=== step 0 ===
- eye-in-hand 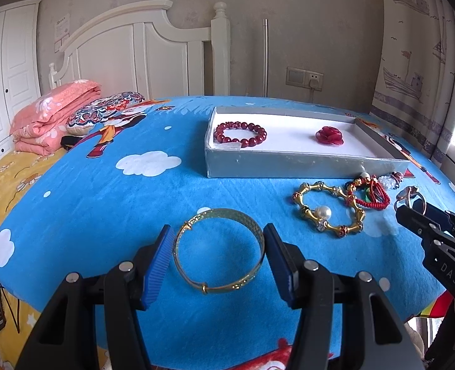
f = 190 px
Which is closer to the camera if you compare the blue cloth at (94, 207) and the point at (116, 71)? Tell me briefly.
The blue cloth at (94, 207), I think.
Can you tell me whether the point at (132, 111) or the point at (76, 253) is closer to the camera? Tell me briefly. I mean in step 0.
The point at (76, 253) is nearer.
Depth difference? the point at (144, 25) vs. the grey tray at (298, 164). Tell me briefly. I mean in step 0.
Depth difference is 48.0 cm.
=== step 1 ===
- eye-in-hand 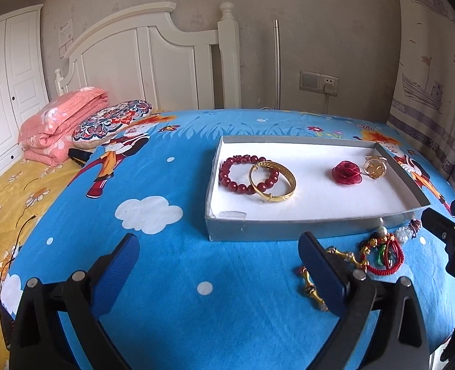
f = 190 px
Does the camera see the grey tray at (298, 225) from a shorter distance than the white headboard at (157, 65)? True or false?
true
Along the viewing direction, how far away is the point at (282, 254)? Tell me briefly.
Somewhere near 16.5 cm.
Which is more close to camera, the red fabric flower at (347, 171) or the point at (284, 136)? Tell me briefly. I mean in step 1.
The red fabric flower at (347, 171).
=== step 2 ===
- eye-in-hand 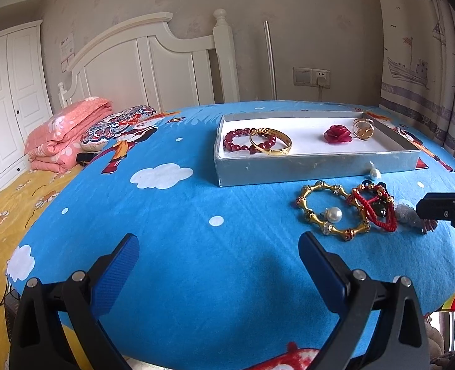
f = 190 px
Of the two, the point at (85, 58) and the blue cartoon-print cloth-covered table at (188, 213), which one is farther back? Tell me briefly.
My answer is the point at (85, 58).
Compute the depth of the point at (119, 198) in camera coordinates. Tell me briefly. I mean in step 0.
17.2 cm from the camera.
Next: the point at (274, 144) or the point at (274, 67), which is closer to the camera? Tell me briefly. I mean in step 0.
The point at (274, 144) is in front.
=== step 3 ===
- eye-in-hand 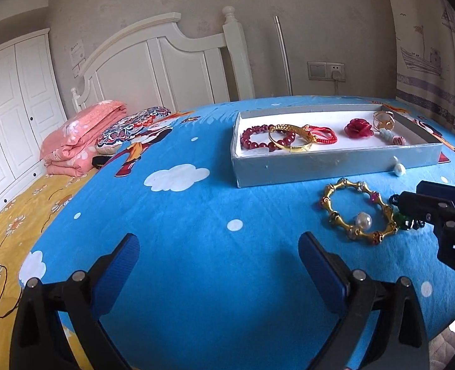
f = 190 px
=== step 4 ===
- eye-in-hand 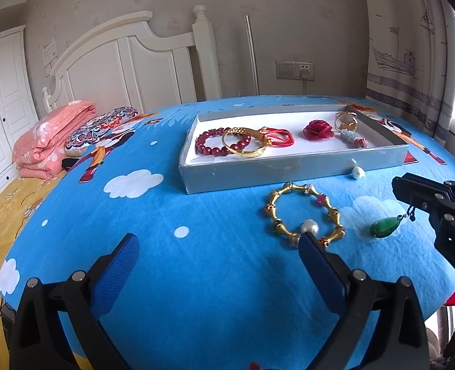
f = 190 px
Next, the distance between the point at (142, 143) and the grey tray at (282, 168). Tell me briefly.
It's about 26.2 cm.
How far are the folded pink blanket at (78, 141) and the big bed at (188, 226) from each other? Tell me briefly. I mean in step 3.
Straight line: 98.7 cm.
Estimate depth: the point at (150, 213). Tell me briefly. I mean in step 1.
It's roughly 21.2 cm from the lens.
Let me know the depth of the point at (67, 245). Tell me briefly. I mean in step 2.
It's about 14.6 cm away.
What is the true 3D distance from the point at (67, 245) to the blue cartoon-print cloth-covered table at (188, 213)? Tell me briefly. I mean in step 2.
Somewhere around 14.2 cm.
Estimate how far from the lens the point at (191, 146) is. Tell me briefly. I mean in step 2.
Maybe 30.5 cm.
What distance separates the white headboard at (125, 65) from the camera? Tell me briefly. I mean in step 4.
78.2 cm.
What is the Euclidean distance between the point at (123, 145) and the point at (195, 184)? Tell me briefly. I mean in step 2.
Close to 24.0 cm.
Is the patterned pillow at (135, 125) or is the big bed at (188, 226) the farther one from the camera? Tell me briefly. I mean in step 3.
The patterned pillow is farther.
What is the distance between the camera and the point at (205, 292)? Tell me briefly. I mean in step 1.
Depth: 13.9 cm.
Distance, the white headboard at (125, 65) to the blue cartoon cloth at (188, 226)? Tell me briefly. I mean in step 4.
approx 104.3 cm
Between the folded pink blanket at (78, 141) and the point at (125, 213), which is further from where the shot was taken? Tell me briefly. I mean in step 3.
I'd go with the folded pink blanket at (78, 141).
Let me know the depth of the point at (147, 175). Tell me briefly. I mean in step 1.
Close to 27.1 cm.
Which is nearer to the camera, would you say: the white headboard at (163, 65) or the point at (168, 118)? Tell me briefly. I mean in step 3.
The closer one is the point at (168, 118).
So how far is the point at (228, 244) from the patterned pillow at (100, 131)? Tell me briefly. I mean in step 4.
Just about 68.7 cm.
